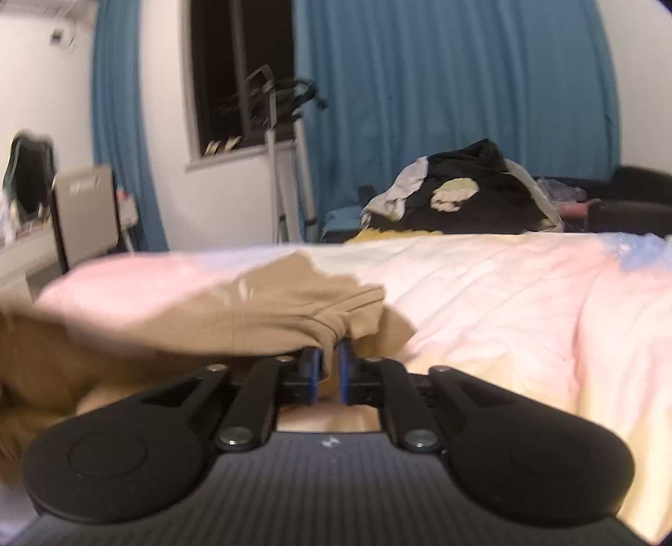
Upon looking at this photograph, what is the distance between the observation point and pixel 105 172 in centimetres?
99.0

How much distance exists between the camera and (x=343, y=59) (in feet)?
3.872

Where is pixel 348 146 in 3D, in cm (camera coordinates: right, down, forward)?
(8.8, -56.2, 133.2)

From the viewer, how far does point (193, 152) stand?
61.75 inches

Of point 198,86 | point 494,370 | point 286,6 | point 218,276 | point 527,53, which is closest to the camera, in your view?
point 494,370

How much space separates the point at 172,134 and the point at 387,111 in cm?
118.8

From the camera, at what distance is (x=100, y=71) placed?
1267mm

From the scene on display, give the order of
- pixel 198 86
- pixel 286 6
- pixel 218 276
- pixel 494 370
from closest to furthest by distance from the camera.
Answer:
pixel 494 370 → pixel 218 276 → pixel 286 6 → pixel 198 86

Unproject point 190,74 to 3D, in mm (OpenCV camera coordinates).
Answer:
(-806, -1141, 1429)

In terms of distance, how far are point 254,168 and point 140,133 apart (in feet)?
2.552

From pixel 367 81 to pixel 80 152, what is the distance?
172.0cm

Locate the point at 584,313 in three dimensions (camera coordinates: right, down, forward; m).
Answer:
(0.254, 0.042, 0.232)

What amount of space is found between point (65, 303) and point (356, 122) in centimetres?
130.3

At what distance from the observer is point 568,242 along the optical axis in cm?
37.9

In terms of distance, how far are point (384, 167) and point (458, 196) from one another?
504mm

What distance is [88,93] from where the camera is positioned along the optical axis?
131.6 cm

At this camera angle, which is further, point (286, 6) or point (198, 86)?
point (198, 86)

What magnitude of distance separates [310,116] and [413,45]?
60.4 cm

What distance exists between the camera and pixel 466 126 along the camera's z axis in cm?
122.4

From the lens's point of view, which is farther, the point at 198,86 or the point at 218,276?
the point at 198,86

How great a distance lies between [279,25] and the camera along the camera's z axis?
50.40 inches

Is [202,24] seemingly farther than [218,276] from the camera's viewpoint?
Yes

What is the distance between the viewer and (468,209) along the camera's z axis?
2.950 feet
